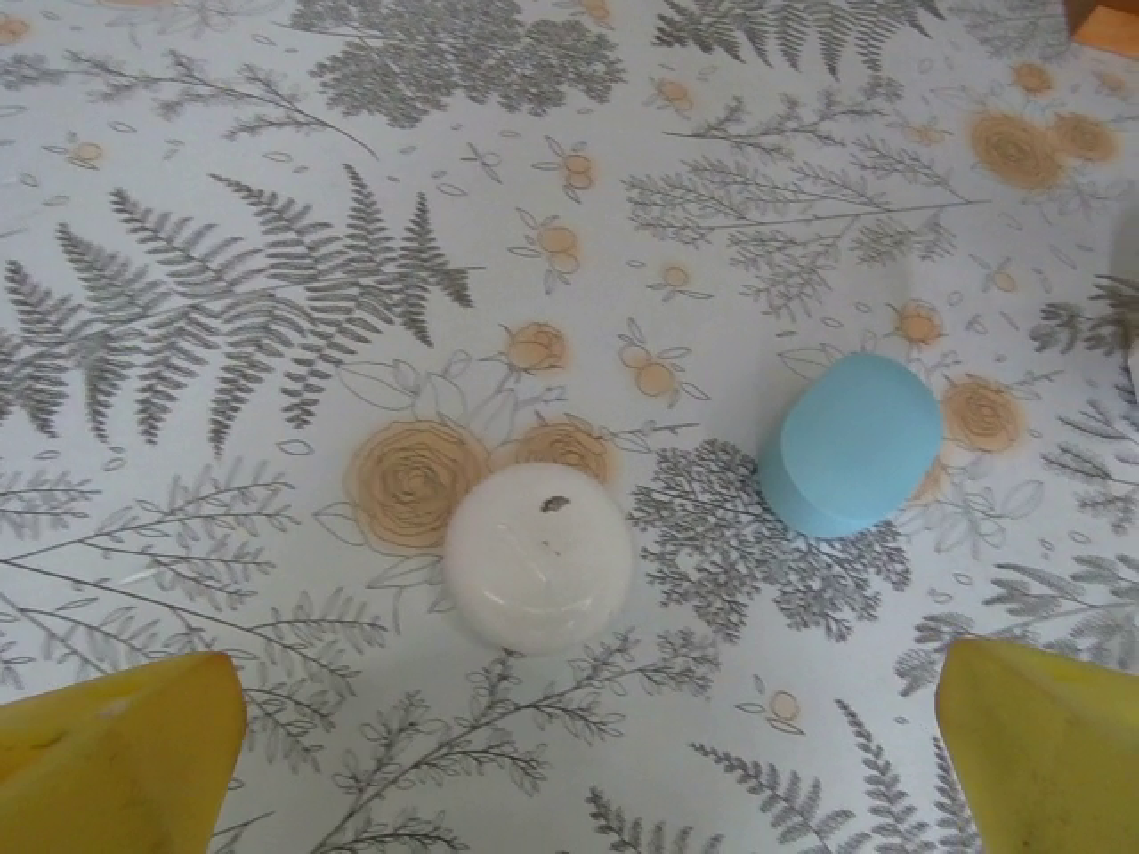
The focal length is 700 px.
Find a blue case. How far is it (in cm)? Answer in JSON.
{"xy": [851, 449], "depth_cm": 19.3}
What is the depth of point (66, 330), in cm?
19.9
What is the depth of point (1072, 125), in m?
0.314
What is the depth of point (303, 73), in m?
0.255
